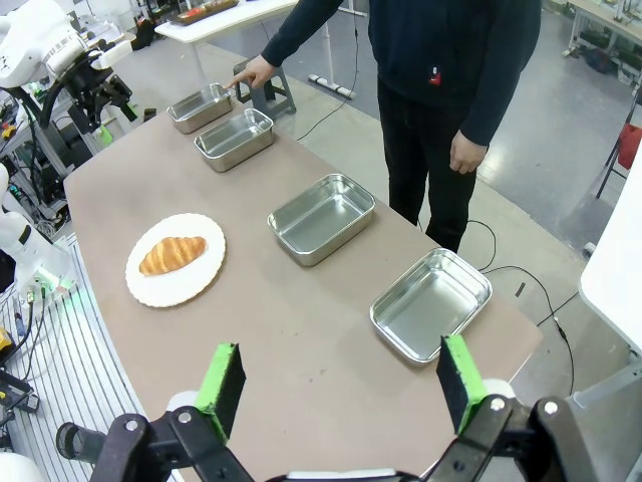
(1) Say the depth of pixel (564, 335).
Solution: It's 51.3in away.
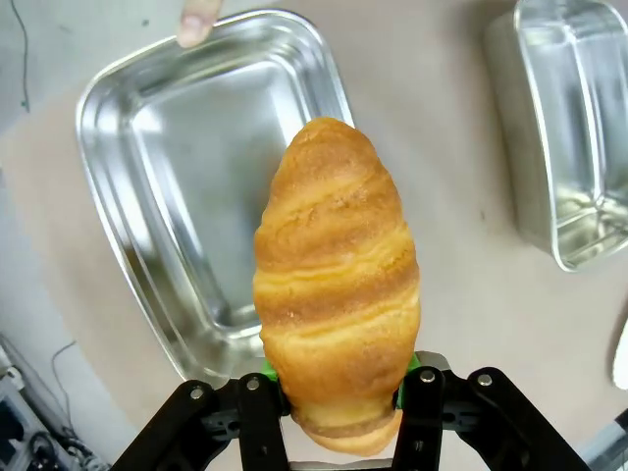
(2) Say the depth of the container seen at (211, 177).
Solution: It's 8.1in away.
